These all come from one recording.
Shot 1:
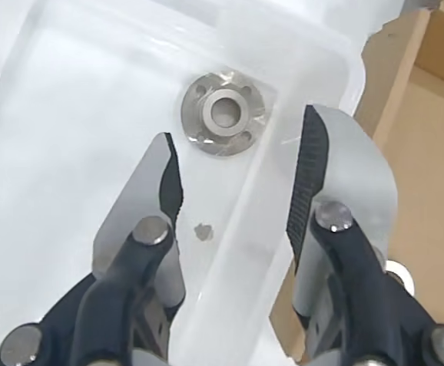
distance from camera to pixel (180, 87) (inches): 9.8
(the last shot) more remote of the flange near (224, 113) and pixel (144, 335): flange near (224, 113)
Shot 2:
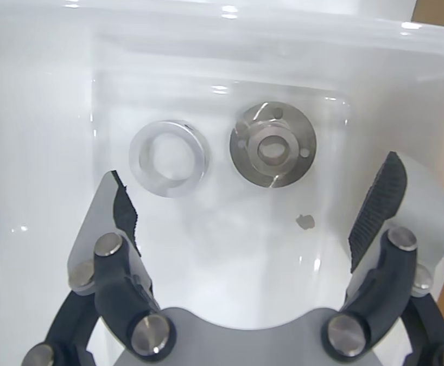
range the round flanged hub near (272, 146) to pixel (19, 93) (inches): 7.3
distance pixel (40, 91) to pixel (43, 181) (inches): 2.7
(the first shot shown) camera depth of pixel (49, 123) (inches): 9.7
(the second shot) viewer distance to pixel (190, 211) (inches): 8.2
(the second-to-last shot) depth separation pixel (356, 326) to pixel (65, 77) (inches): 6.8
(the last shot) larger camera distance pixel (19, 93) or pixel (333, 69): pixel (19, 93)
